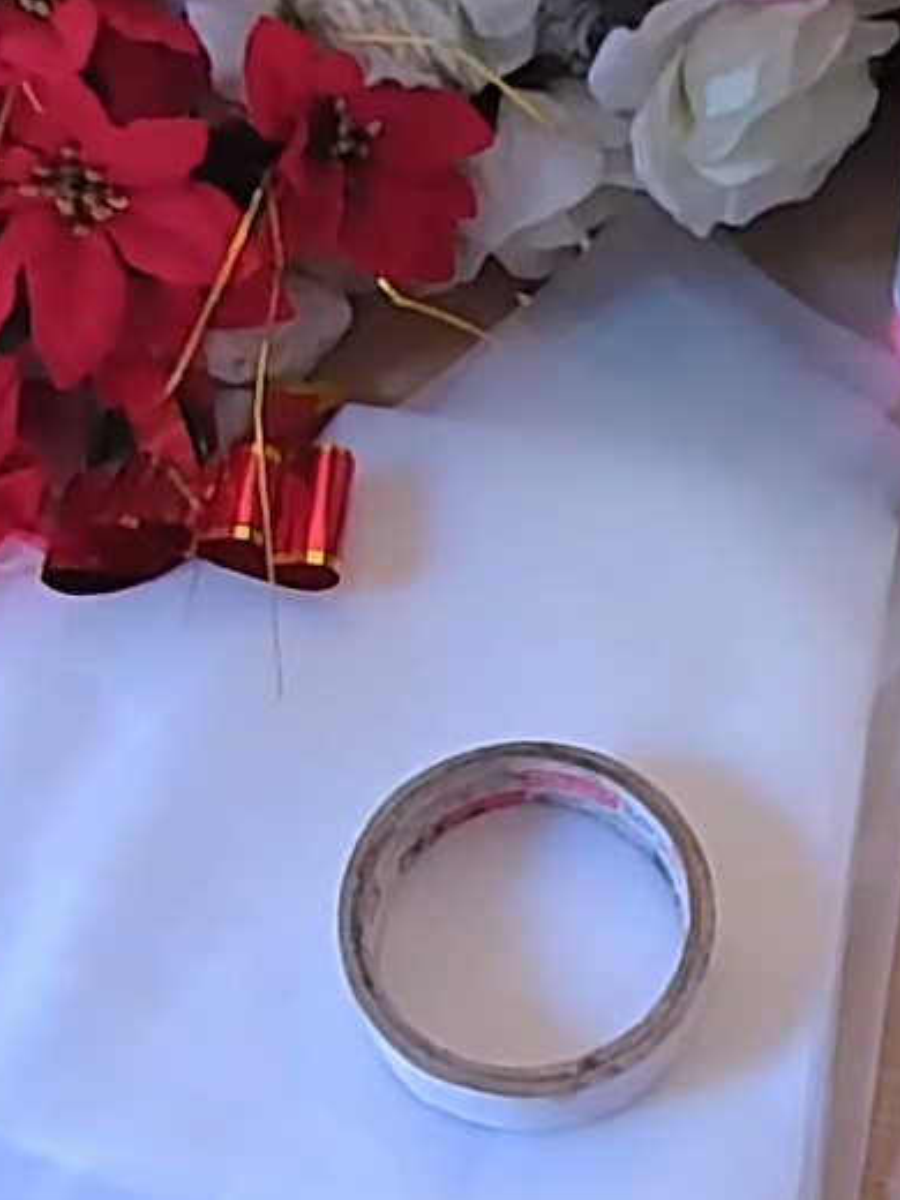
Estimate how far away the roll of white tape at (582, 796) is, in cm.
32.8
